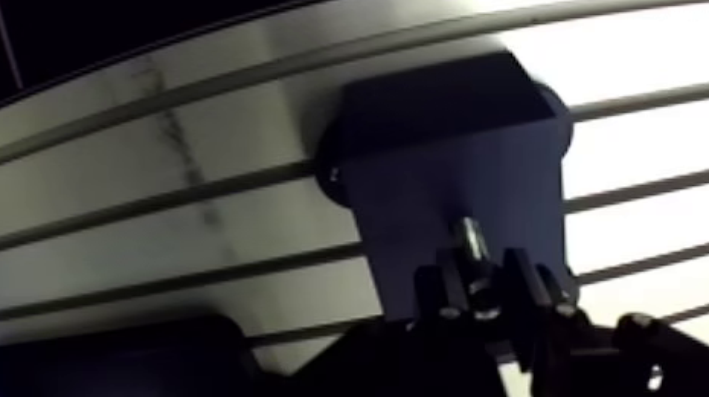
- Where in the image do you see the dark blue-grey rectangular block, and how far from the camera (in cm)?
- (413,151), 19.2 cm
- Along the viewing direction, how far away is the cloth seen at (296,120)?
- I'd need a view that shows the cloth, and this one doesn't.
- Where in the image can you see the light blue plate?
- There isn't a light blue plate in this view.
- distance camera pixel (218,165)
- ~27.4 cm
